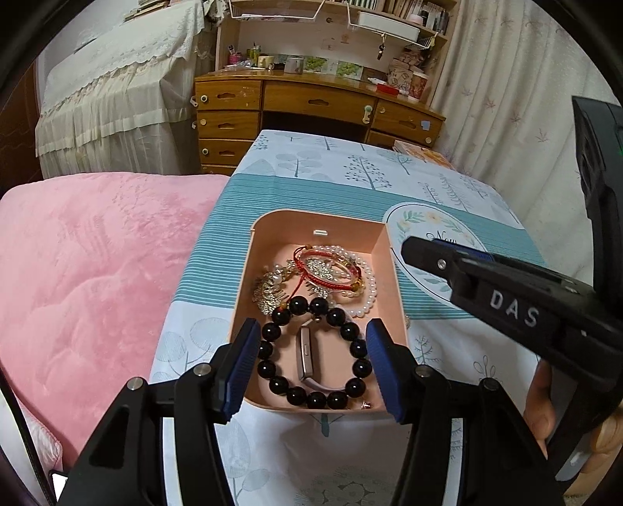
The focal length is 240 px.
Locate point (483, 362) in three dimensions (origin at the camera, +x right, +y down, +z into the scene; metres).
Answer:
(0.192, 0.109, 0.197)

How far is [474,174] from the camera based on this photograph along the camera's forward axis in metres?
0.732

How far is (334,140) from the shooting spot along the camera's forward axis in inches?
18.99

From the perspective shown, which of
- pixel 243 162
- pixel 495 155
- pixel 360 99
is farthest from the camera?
pixel 360 99

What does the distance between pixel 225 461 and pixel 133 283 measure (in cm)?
34.3

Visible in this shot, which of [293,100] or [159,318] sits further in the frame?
[293,100]

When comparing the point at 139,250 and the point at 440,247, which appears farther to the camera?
the point at 139,250

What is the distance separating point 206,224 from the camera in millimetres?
272

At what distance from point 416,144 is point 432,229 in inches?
34.58

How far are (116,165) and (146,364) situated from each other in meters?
1.306

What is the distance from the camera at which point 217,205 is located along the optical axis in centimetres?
29.6

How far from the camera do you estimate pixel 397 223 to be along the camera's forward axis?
0.321 meters

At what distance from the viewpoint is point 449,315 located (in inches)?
9.15

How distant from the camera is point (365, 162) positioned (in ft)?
1.419

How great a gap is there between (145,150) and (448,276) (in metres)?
1.358

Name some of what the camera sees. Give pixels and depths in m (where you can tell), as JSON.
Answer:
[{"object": "black bead bracelet", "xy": [312, 352]}, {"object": "curtain", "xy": [506, 97]}, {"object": "white pearl bracelet", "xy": [368, 290]}, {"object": "wooden desk", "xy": [312, 105], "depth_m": 0.875}, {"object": "red cord bracelet", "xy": [325, 274]}, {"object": "pink blanket", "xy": [97, 273]}]

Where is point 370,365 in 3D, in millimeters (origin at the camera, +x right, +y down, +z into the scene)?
(44, 73, 159)

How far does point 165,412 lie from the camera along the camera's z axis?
6.2cm
